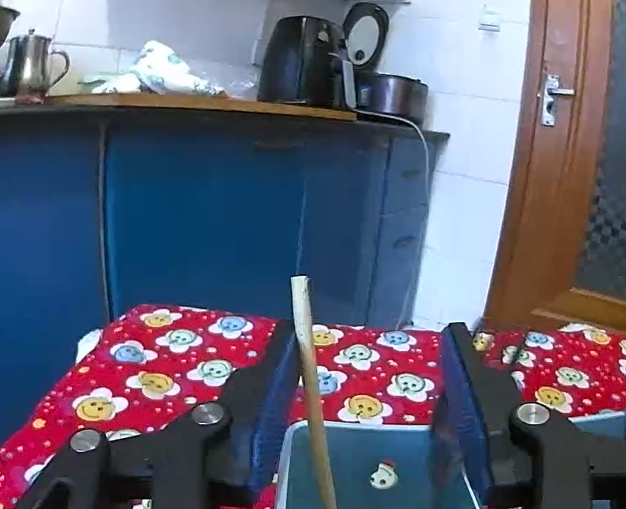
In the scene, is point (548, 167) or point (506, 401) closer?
point (506, 401)

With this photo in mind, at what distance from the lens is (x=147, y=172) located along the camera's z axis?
0.612m

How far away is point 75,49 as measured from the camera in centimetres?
85.0

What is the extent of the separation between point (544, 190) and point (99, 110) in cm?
132.5

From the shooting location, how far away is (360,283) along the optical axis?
1.275 metres

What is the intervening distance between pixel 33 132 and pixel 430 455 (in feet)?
1.815

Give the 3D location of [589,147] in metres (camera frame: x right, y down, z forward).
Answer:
(0.903, -0.343, 1.156)

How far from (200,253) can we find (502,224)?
1.085 m

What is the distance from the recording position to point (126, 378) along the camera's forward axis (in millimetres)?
300

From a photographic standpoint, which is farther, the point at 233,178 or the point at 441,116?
the point at 441,116

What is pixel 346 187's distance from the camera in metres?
1.071

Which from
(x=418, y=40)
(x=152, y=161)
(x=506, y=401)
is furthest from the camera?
(x=418, y=40)

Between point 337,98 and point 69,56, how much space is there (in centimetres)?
75.7

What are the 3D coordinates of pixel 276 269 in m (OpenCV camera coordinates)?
(-0.079, 0.033, 0.932)

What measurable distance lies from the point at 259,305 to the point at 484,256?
0.939 meters

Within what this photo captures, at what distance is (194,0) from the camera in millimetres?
1063

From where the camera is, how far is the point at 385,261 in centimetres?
136.0

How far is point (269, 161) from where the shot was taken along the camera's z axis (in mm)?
822

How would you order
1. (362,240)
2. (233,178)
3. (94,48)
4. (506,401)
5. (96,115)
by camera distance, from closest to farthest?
(506,401) < (96,115) < (233,178) < (94,48) < (362,240)

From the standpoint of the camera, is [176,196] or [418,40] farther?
[418,40]

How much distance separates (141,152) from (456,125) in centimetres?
119.9

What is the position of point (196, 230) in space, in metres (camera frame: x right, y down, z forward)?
(-0.204, -0.039, 0.723)

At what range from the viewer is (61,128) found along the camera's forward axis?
47.7 cm
